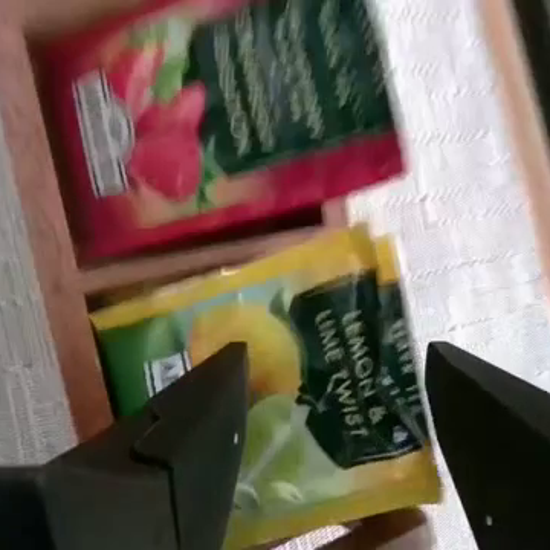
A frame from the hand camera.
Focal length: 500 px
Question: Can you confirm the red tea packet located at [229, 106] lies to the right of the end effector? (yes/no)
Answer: No

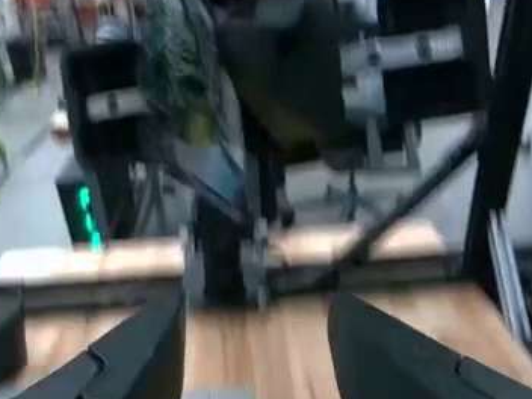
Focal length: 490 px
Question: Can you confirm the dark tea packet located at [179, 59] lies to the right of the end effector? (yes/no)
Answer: No

